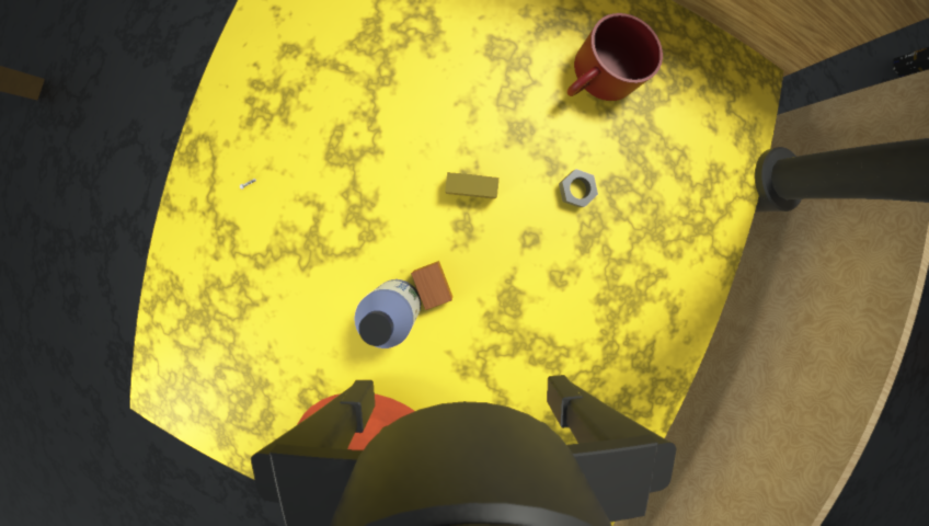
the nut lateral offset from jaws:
Right by 151 millimetres.
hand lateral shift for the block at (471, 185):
Right by 16 millimetres.
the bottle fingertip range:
225 millimetres.
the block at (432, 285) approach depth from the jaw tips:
294 millimetres.
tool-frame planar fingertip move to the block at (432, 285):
Left by 26 millimetres; up by 12 millimetres.
